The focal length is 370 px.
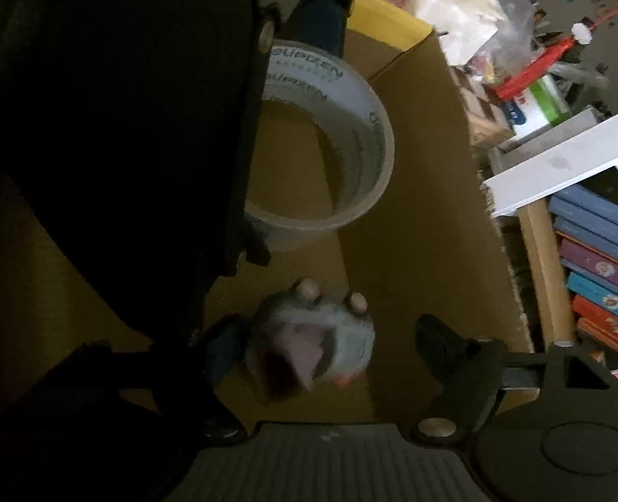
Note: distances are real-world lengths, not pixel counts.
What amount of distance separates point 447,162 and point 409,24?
77mm

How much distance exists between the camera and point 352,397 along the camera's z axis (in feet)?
0.68

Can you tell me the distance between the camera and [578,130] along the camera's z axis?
32.9 centimetres

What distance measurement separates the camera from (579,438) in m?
0.04

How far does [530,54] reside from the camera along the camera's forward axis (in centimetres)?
33.5

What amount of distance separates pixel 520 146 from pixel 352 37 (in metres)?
0.34

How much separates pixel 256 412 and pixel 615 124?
0.37m

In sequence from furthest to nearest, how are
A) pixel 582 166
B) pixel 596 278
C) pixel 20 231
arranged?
pixel 596 278 > pixel 582 166 > pixel 20 231

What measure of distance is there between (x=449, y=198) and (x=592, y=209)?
31.3 centimetres

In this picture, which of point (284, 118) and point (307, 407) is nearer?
point (307, 407)

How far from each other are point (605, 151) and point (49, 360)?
1.430ft

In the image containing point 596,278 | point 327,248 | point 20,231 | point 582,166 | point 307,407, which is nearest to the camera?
point 20,231

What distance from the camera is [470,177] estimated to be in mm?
155

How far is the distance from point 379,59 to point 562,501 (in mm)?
209

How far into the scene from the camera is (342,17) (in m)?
0.12

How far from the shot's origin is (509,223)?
38.5 cm

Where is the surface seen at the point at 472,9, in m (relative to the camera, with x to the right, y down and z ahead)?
(0.135, -0.202, 0.238)

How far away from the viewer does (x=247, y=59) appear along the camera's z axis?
0.06 metres

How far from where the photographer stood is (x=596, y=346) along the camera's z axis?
31.9 centimetres

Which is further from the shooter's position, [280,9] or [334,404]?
[334,404]

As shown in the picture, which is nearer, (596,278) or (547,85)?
(596,278)

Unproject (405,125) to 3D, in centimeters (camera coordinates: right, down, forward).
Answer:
(5.1, -6.7, 18.4)

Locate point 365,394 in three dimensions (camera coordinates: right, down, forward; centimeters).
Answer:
(3.4, 8.8, 21.3)
